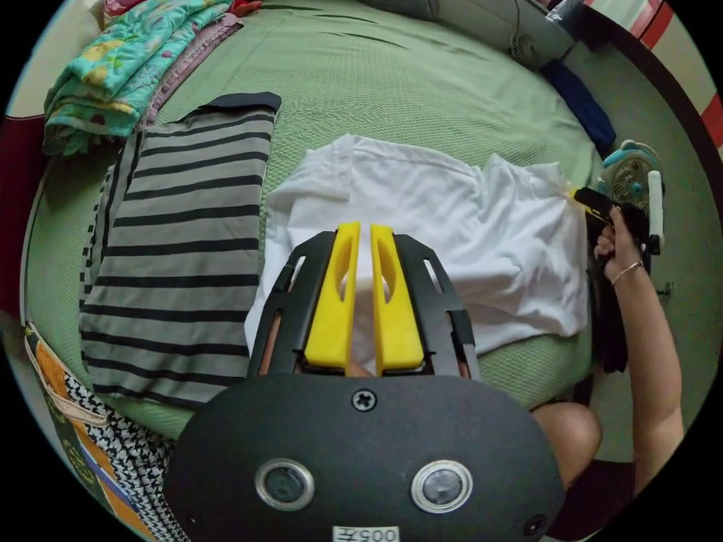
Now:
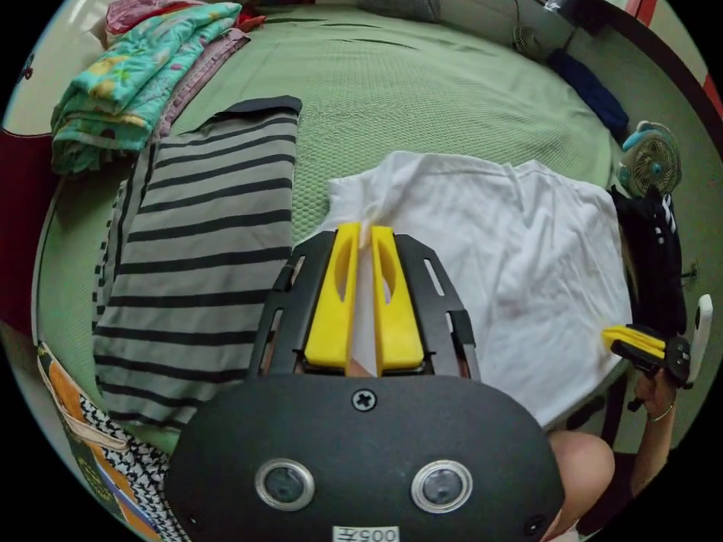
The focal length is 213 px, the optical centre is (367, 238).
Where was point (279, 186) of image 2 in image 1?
[250, 182]
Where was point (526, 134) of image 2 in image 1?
[500, 142]
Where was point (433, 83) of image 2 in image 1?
[414, 85]
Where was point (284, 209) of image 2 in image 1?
[253, 204]
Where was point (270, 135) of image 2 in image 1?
[248, 132]
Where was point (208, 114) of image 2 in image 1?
[192, 104]
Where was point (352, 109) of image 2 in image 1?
[328, 109]
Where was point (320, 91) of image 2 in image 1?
[301, 88]
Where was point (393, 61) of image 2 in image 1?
[378, 60]
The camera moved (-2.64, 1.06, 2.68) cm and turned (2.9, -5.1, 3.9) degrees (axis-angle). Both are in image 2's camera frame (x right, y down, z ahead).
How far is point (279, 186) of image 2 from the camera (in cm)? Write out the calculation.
Same point in image 1: (250, 182)
Lens distortion: too large to triangulate
Estimated depth: about 21.2 cm
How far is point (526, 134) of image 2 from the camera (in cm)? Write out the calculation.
Same point in image 1: (500, 142)
Lens distortion: too large to triangulate
Estimated depth: about 36.1 cm
